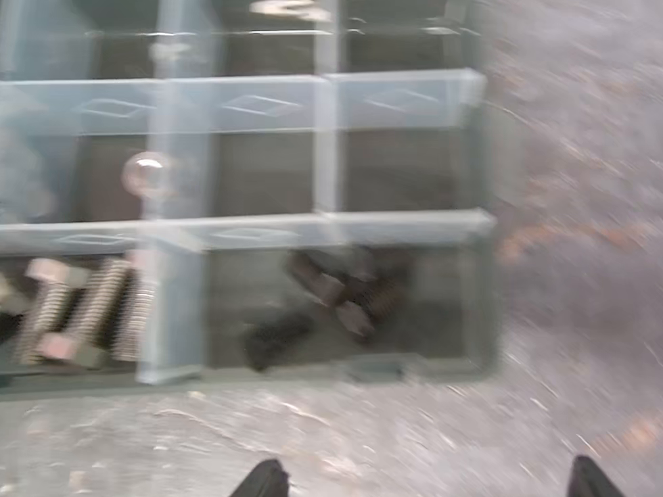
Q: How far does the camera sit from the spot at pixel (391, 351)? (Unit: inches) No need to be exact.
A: 9 in
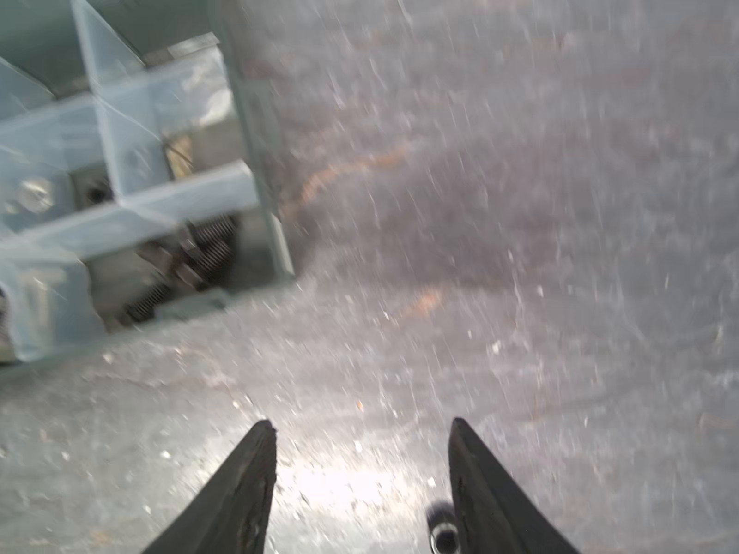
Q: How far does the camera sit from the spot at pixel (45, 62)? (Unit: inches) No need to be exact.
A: 8 in
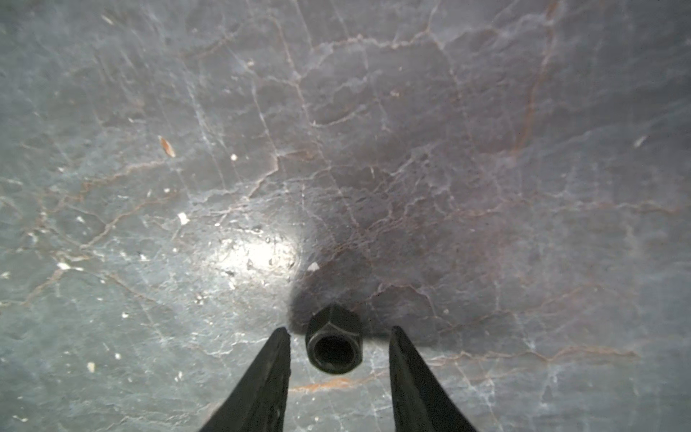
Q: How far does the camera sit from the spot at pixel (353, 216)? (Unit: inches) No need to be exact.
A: 3 in
